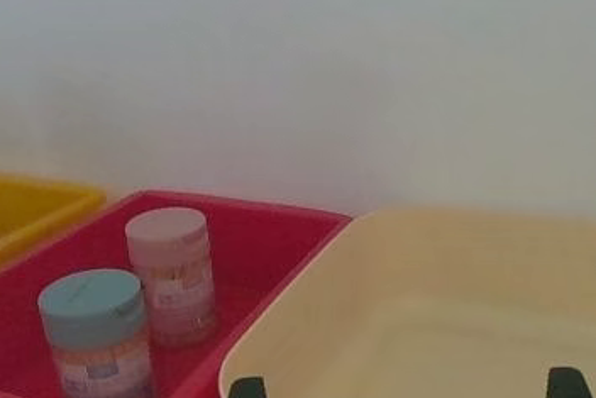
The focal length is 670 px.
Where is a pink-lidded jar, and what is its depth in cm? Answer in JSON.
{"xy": [165, 237], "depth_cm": 39.8}
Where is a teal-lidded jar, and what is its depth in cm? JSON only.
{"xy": [93, 309], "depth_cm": 32.2}
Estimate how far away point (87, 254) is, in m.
0.444
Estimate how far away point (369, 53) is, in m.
0.429
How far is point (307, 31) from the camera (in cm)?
43.4
